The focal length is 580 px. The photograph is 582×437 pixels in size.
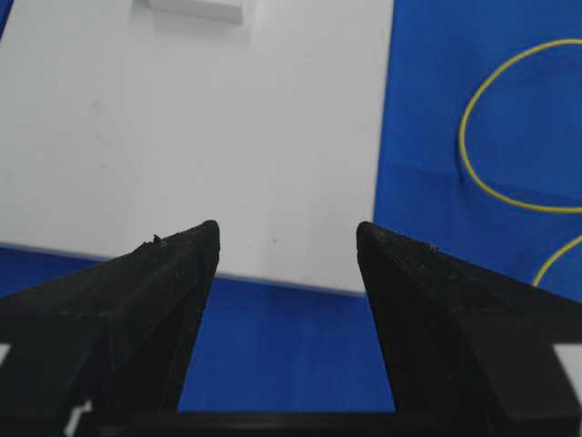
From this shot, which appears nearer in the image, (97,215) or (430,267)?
(430,267)

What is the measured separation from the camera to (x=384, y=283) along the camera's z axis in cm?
13.6

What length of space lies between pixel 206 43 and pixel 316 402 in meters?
0.204

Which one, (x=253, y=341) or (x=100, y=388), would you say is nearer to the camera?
(x=100, y=388)

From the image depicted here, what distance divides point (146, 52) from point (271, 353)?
0.180m

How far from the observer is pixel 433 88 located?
0.341m

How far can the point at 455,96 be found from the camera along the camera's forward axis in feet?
1.115

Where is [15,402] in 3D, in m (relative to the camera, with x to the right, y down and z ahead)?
(-0.039, 0.028, 0.084)

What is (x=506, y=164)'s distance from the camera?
0.328 metres

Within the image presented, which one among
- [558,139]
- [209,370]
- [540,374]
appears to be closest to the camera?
[540,374]

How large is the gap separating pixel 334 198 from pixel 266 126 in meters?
0.055

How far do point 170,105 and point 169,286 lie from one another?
21.5 cm

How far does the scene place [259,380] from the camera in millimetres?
284

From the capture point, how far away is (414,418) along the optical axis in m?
0.089

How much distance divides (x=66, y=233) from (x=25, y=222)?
0.074 feet

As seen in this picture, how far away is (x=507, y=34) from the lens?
1.168 feet

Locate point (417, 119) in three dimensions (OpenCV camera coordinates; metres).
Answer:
(0.079, -0.054, 0.334)

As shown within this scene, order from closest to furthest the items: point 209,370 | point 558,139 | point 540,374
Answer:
point 540,374 → point 209,370 → point 558,139

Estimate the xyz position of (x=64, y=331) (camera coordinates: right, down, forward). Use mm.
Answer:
(-34, 18, 90)

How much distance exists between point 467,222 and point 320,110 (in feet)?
0.332

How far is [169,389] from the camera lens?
0.126 m

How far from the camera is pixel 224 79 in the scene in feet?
1.060

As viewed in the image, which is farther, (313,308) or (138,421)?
(313,308)
